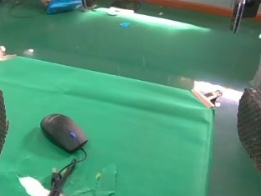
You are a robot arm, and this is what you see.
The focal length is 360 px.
the mouse at column 62, row 130 measured width - 6 centimetres
